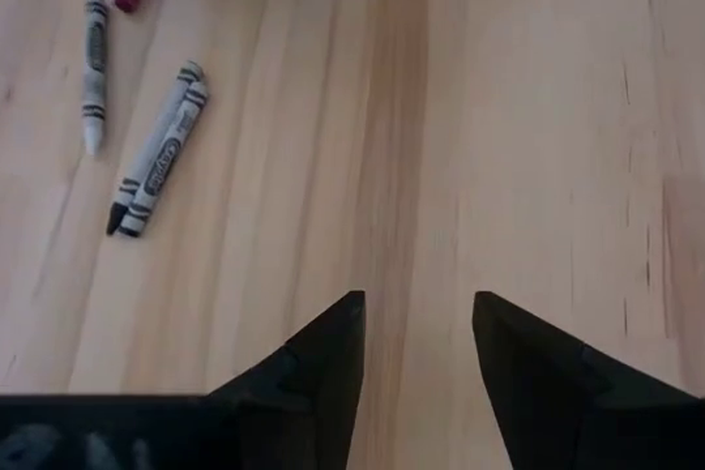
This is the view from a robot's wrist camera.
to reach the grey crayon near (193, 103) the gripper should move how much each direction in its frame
My fingers reach the grey crayon near (193, 103) once I move 10.4 centimetres left, 4.8 centimetres up and 11.3 centimetres forward.
